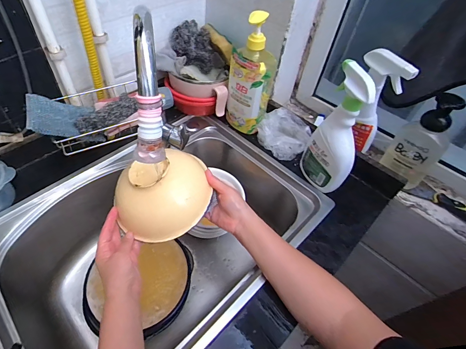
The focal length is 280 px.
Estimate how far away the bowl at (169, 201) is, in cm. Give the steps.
Opposite edges: (114, 195), (211, 195)
Real size: about 16.9 cm
Size in the image = 211 - 114 = 97 px
Depth = focal length * real size / size in the image = 280 * 16.9 / 97 = 48.8 cm
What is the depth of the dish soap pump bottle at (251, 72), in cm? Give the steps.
Opposite edges: (264, 10), (241, 132)
Real size: about 27.6 cm
Size in the image = sqrt((264 - 241)^2 + (132 - 10)^2) = 124 px
Depth = focal length * real size / size in the image = 280 * 27.6 / 124 = 62.3 cm
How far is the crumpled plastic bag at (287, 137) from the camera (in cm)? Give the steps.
Opposite edges: (264, 116), (304, 150)
Real size: about 12.6 cm
Size in the image = sqrt((304 - 264)^2 + (150 - 116)^2) = 52 px
Depth = focal length * real size / size in the image = 280 * 12.6 / 52 = 67.8 cm
